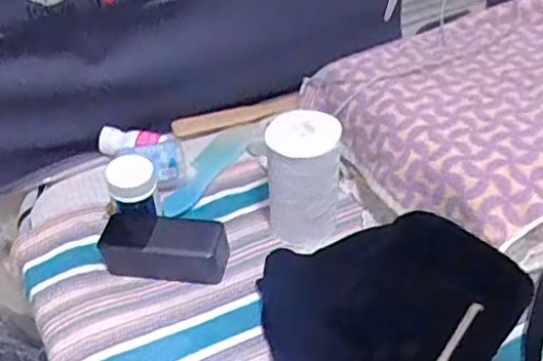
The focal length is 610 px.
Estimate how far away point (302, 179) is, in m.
0.646
